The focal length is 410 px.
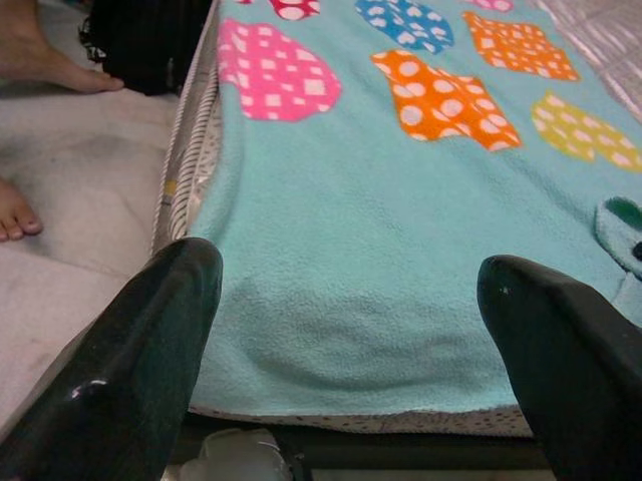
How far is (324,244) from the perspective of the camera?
0.247 metres

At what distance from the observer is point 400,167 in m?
0.310

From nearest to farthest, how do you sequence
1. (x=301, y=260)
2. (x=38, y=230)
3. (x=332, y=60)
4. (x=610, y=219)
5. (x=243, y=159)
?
1. (x=301, y=260)
2. (x=243, y=159)
3. (x=610, y=219)
4. (x=332, y=60)
5. (x=38, y=230)

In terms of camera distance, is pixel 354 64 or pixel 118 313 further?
pixel 354 64

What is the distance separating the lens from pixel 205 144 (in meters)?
0.282

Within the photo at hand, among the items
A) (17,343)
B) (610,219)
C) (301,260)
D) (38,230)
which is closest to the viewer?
(301,260)

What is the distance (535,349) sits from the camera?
7.7 centimetres

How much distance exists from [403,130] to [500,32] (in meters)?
0.325

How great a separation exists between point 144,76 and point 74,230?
15.45 inches

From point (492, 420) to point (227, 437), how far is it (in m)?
0.219

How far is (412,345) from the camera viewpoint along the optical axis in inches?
9.46

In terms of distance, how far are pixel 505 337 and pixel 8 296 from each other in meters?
0.753

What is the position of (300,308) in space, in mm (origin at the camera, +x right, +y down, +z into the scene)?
(-14, 38, 226)

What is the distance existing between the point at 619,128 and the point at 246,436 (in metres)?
0.488

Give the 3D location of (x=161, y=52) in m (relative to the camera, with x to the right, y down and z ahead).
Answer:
(-0.347, -0.395, 0.856)

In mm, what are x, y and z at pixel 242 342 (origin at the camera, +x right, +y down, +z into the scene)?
(-46, 57, 226)

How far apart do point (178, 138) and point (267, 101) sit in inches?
3.08

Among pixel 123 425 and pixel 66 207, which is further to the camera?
pixel 66 207

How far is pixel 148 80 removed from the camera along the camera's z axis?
907mm

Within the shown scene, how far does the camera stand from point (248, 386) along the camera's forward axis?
9.25 inches

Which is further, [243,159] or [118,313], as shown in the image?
[243,159]

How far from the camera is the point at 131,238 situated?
2.385ft

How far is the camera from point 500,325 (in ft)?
0.302
